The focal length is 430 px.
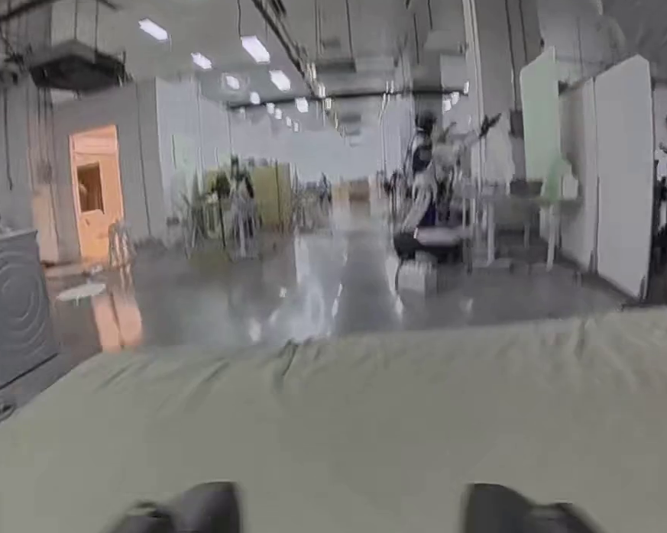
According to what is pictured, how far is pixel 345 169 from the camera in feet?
24.866

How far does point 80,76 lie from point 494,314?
7.080m

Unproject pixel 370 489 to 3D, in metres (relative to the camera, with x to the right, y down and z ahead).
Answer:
(0.054, 0.335, 0.597)

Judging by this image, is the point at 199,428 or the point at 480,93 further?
the point at 480,93

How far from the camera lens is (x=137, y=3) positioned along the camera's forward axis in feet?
20.987

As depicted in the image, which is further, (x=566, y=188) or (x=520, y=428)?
(x=566, y=188)

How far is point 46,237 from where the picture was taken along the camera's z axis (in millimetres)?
6640

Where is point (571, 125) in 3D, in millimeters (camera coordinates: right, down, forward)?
(2340, -1441, 3771)

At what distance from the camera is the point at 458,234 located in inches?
170.31

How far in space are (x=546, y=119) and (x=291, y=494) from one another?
4.365 meters

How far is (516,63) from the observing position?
559.9cm

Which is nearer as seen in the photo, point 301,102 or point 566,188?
point 566,188

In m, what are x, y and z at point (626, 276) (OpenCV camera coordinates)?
(2.214, 0.044, 2.806)

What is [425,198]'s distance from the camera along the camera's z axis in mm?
4330

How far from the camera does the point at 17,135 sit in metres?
6.149

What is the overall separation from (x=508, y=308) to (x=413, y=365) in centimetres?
211.7

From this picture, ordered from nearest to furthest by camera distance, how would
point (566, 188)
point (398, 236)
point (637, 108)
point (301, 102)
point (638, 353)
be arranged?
point (638, 353) < point (637, 108) < point (566, 188) < point (398, 236) < point (301, 102)

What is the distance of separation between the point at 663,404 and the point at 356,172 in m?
7.138

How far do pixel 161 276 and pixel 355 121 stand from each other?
4.411 m

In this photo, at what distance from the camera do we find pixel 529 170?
4.384 metres

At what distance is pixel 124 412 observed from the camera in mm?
871

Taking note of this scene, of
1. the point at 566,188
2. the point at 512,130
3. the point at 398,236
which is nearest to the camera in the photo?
the point at 566,188

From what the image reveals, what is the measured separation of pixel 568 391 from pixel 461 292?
8.556ft
